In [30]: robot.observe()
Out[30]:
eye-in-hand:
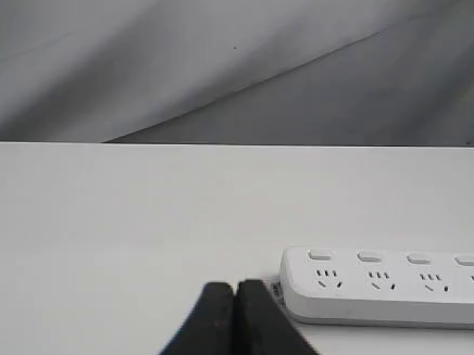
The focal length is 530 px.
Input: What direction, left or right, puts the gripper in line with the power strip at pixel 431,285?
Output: Right, judging by the image.
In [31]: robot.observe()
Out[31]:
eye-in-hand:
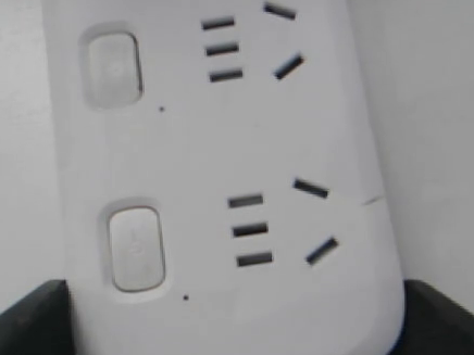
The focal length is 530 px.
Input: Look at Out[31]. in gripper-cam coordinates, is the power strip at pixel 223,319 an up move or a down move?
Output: Shift up, then it points at the power strip at pixel 223,319.
